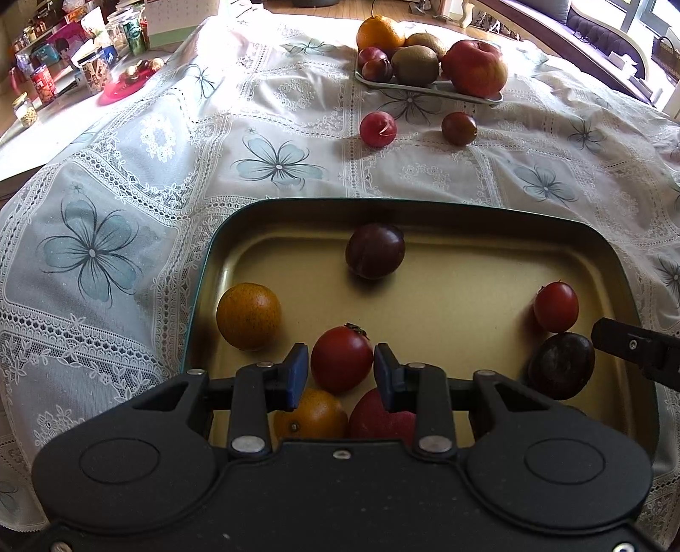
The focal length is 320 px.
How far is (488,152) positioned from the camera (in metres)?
0.296

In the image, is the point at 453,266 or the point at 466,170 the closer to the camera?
the point at 453,266

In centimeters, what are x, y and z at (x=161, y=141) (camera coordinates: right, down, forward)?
(-16.0, -11.9, 22.7)

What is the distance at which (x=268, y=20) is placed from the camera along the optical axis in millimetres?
434

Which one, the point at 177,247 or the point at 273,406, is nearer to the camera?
the point at 273,406

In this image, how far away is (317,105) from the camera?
0.323m

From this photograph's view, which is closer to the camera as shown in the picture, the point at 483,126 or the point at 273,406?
the point at 273,406

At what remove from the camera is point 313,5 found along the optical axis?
1.673 metres

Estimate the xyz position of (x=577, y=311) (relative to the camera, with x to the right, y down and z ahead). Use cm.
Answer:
(16.1, 2.4, 17.3)

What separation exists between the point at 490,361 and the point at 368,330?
0.085m

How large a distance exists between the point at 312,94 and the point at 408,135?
0.395 ft

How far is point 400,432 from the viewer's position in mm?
131

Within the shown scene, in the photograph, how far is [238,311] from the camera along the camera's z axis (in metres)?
0.165

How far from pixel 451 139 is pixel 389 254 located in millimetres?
190

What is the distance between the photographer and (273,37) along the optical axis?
383 mm

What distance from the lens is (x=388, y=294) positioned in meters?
0.207

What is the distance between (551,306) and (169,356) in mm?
247
